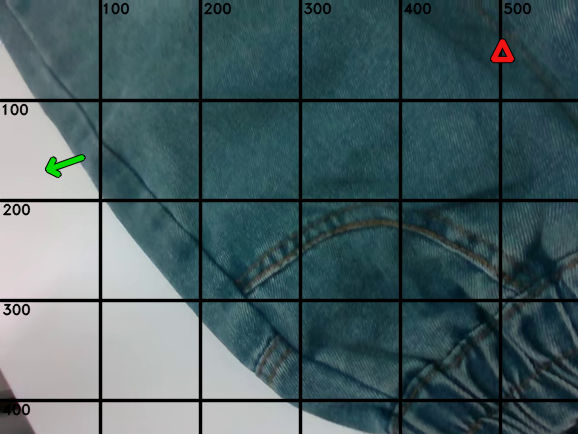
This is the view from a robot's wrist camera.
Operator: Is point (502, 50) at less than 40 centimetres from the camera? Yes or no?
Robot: yes
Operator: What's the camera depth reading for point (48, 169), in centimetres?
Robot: 29.2 centimetres
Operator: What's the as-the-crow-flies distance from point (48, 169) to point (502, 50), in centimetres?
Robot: 22.8 centimetres
